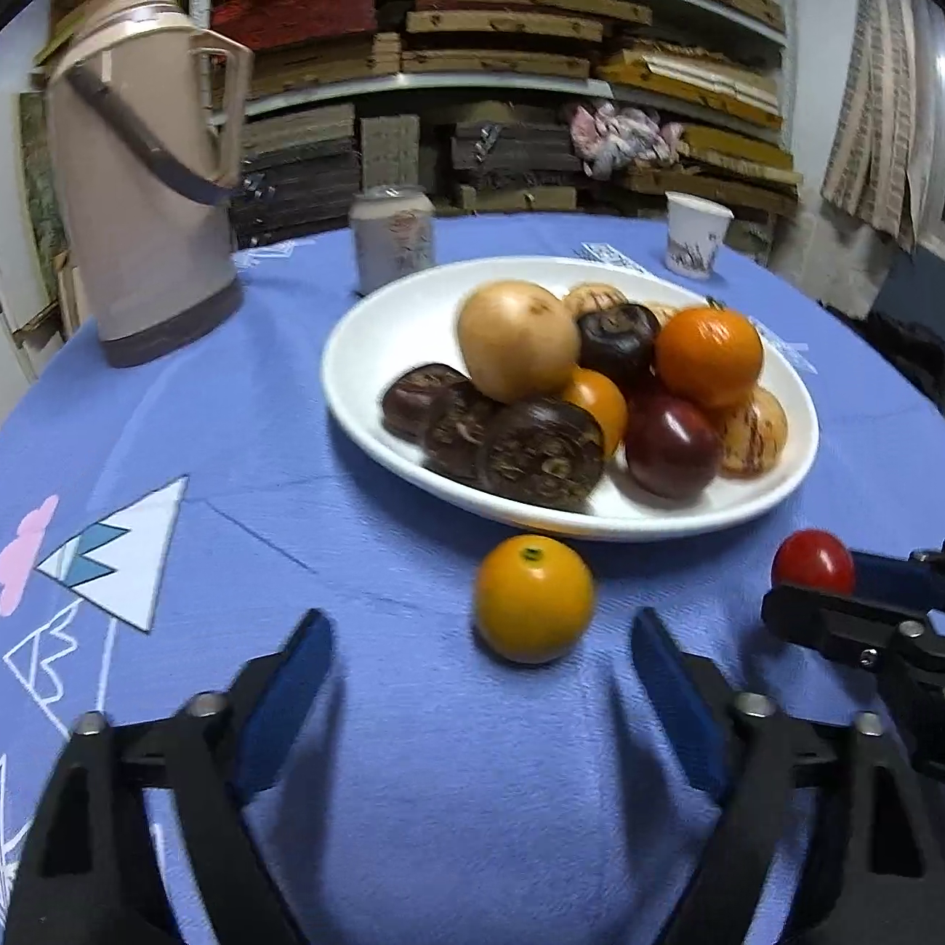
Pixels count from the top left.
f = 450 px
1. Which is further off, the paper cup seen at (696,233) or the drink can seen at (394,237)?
the paper cup
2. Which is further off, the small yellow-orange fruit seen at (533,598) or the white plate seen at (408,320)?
the white plate
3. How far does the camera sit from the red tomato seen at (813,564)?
10.5 cm from the camera.
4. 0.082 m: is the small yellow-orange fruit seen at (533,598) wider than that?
No.
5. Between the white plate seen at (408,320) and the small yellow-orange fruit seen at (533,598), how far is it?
Looks like 20.3 cm.
